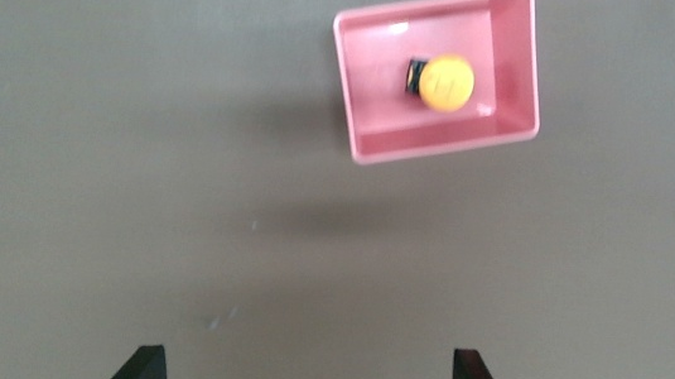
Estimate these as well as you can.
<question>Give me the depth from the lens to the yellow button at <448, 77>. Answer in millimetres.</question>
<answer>approximately 346 millimetres</answer>
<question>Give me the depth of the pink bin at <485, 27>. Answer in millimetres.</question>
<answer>approximately 414 millimetres</answer>
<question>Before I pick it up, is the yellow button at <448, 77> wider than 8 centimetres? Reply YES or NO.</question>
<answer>NO</answer>
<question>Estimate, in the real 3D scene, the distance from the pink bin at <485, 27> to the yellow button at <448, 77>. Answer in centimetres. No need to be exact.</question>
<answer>approximately 10 centimetres</answer>
